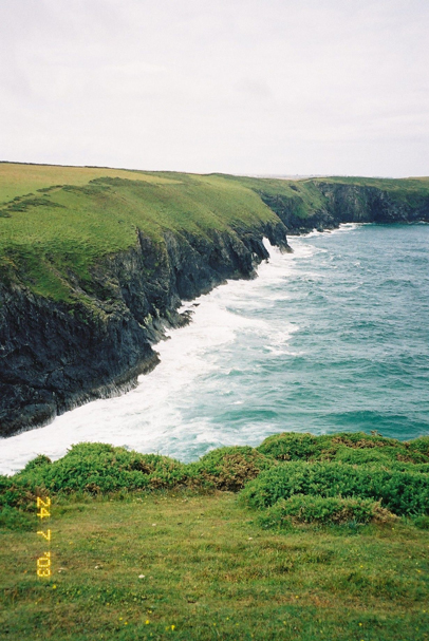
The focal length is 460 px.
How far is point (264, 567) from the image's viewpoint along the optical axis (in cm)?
1248

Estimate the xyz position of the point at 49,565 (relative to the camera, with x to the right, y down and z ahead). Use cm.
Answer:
(-428, 635, 1198)

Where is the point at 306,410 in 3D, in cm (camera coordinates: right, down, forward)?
(690, 670, 3453)

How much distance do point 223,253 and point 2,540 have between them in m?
64.3

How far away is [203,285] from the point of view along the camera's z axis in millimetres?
67438

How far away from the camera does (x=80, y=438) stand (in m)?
30.0

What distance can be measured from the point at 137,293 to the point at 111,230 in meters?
8.60

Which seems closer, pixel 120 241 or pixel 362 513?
pixel 362 513

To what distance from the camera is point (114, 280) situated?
43125 mm

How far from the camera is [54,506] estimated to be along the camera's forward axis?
1722 cm

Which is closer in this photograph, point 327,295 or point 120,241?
point 120,241

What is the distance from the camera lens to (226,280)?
75188 millimetres

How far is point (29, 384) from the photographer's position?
105 ft

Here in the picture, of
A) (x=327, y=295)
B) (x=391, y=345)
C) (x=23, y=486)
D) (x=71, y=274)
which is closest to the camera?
(x=23, y=486)

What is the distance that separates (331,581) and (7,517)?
33.9 ft

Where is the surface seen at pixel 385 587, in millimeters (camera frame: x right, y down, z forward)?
(4201, 6581, 11391)

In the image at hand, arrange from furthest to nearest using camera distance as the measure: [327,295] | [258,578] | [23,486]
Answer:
[327,295] → [23,486] → [258,578]

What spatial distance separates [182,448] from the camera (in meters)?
29.6

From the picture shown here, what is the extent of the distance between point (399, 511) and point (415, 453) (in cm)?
646

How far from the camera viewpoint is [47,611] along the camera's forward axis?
32.9ft

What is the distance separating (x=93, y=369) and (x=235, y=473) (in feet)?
62.3

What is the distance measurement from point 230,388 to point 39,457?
62.5ft
